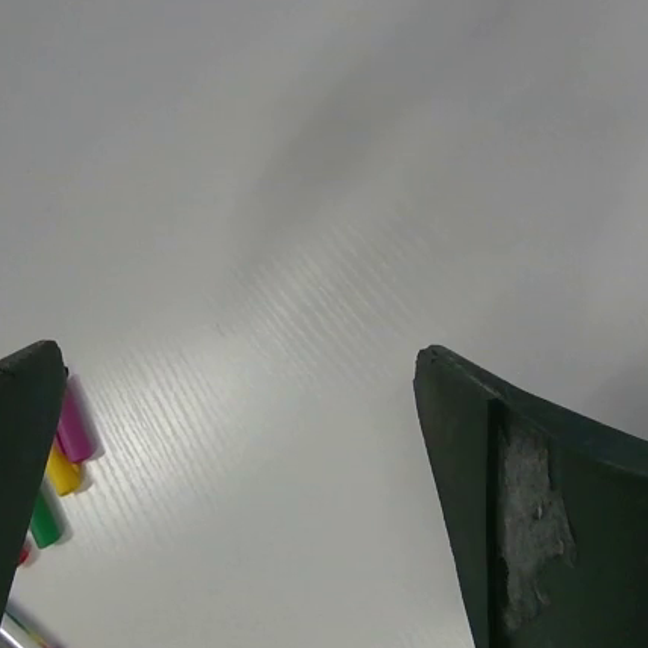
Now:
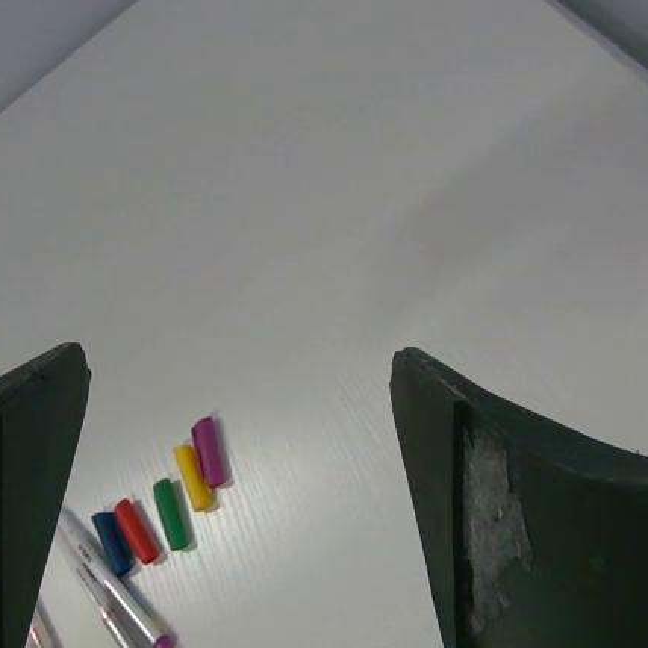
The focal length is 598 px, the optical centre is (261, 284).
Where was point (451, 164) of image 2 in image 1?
[320, 1]
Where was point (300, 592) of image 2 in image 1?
[201, 573]
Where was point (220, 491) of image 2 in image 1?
[89, 465]
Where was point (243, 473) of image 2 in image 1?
[113, 438]
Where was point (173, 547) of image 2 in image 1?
[41, 544]
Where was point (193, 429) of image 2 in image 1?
hidden
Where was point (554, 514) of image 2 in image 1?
on the gripper
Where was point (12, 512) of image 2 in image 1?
on the gripper
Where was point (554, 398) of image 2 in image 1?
[479, 288]
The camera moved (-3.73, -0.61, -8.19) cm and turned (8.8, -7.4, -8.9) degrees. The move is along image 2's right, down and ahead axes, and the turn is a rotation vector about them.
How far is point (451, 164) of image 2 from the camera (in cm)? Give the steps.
In image 1: (320, 1)
Lens distortion: small
Without the rotation = (320, 1) rotated by (-8.8, 7.4, 8.9) degrees = (429, 119)
Disparity in y = 119 - 164 = -45 px
Pixels from centre = 119 - 284 = -165 px
Depth = (focal length * move down - pixels from centre * move ahead) / disparity = (598 * (-0.61) - (-165) * (-8.19)) / (-45) = (-364.78 - 1351.35) / (-45) = -1716.13 / (-45) = 38.1 cm
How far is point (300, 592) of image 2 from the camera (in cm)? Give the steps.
In image 1: (201, 573)
Lens distortion: small
Without the rotation = (201, 573) rotated by (-8.8, 7.4, 8.9) degrees = (221, 684)
Disparity in y = 684 - 592 = 92 px
Pixels from centre = 684 - 284 = 400 px
Depth = (focal length * move down - pixels from centre * move ahead) / disparity = (598 * (-0.61) - 400 * (-8.19)) / 92 = (-364.78 - (-3276)) / 92 = 2911.22 / 92 = 31.6 cm
